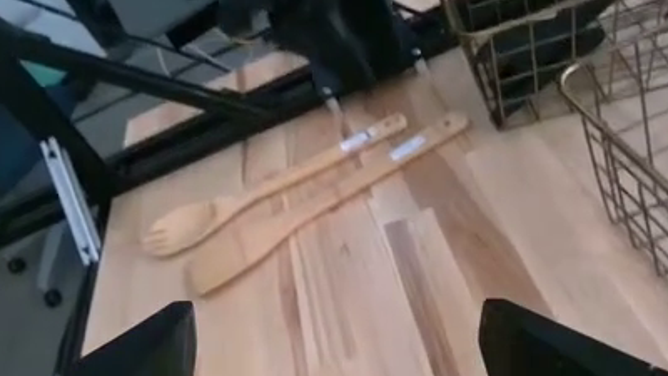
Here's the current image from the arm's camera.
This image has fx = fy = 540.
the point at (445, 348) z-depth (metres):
0.37
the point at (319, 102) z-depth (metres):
0.64
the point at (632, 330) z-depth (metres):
0.34
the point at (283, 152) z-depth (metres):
0.61
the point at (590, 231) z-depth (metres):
0.40
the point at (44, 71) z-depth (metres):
0.60
